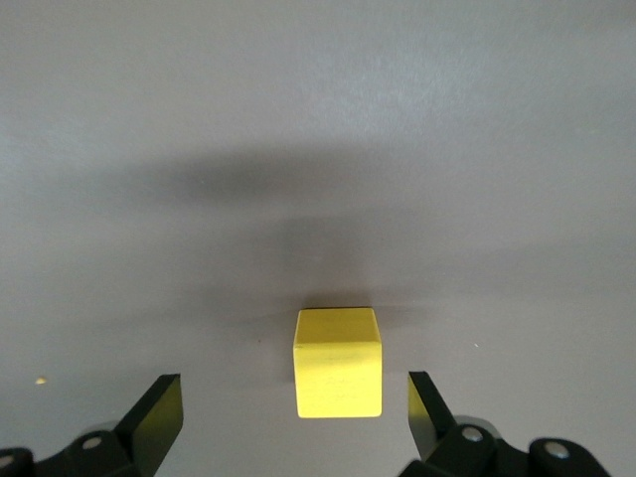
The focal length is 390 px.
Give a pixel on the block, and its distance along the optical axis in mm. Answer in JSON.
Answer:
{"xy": [338, 362], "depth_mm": 218}

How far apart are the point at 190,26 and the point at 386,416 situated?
28.9 cm

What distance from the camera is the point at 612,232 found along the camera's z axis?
0.241 m

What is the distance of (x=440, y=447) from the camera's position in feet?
0.328

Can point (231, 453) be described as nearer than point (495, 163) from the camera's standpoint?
No

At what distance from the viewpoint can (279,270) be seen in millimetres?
255

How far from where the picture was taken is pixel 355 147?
0.761 feet

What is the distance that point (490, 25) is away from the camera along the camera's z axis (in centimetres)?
21.2

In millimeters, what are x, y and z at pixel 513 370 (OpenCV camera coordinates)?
(136, 92, 270)

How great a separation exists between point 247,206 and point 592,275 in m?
0.229

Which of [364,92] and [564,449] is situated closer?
[564,449]

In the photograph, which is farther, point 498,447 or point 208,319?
point 208,319

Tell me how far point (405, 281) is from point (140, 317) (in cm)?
18.4

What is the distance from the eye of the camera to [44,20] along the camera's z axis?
0.218m

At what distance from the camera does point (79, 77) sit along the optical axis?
0.225 metres

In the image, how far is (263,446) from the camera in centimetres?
29.4

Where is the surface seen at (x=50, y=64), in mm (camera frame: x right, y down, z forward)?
(-159, -103, 224)

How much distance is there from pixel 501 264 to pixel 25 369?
346 millimetres
